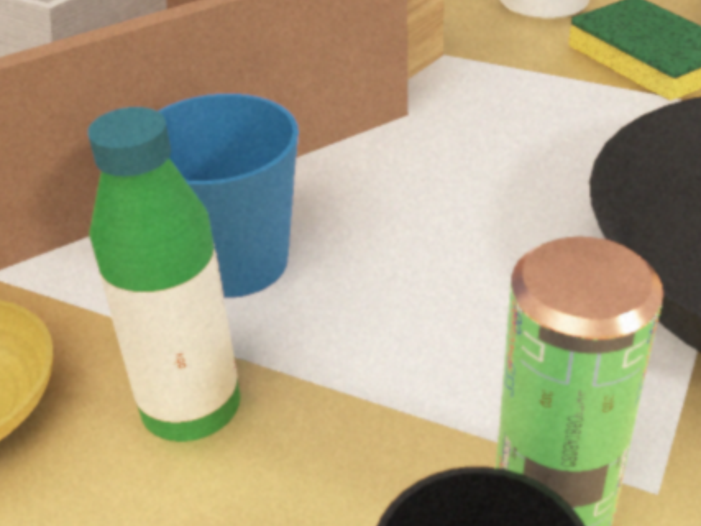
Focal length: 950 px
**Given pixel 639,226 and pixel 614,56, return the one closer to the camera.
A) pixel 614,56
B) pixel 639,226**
B

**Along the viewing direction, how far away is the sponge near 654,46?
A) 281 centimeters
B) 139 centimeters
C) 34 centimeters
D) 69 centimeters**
D

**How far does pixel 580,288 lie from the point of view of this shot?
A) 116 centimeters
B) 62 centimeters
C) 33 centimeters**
C

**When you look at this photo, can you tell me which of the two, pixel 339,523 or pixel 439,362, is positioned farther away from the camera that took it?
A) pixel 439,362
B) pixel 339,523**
A

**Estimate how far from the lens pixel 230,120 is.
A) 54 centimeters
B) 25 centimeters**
A

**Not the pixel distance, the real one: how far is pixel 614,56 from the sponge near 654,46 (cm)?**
3 centimeters.

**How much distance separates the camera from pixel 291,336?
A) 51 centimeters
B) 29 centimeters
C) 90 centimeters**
A

